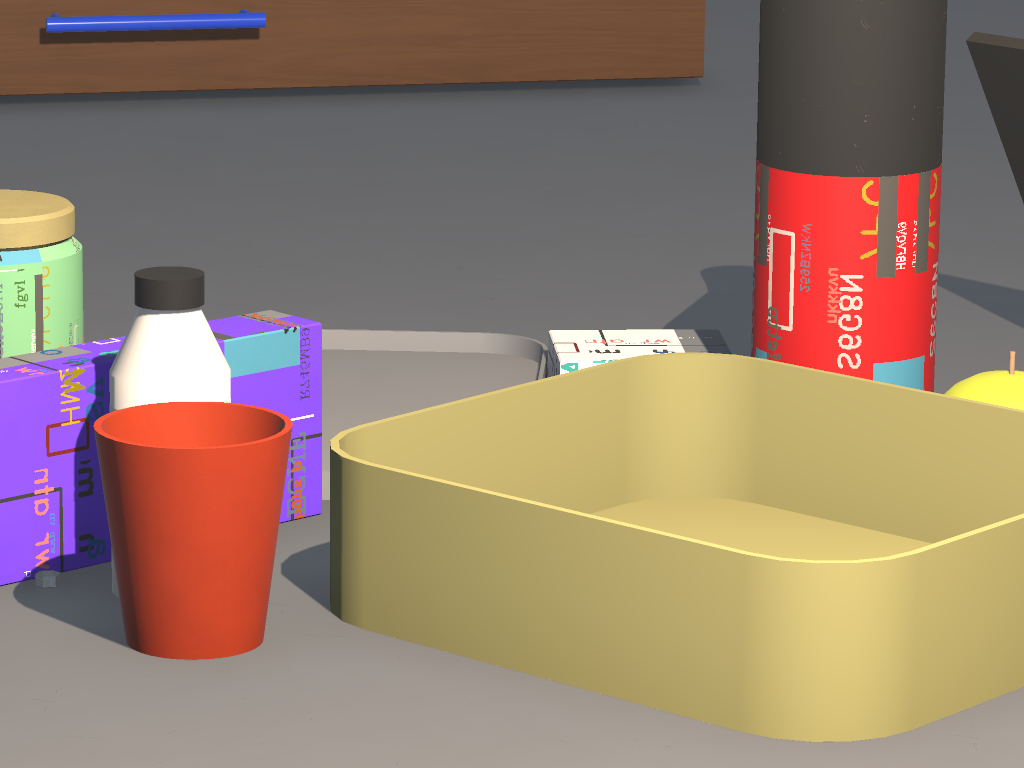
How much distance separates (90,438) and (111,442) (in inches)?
5.54

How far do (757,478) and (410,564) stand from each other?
10.61 inches

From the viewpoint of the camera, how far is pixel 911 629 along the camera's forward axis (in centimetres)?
161.5

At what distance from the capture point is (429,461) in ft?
6.013

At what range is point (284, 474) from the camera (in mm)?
1711

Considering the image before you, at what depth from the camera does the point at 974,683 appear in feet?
5.429

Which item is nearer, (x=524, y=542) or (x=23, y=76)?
(x=524, y=542)

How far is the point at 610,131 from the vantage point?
116.07 inches

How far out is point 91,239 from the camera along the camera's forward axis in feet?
8.369

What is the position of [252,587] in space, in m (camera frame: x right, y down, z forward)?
(-0.107, 0.084, 1.708)

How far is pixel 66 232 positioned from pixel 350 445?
0.176 m

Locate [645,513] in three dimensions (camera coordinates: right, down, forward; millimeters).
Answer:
(62, 60, 1926)

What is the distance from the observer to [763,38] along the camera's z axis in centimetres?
195.0

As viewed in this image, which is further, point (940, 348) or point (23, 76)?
point (23, 76)

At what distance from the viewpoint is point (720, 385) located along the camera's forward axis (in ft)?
6.372

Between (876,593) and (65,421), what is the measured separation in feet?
1.322
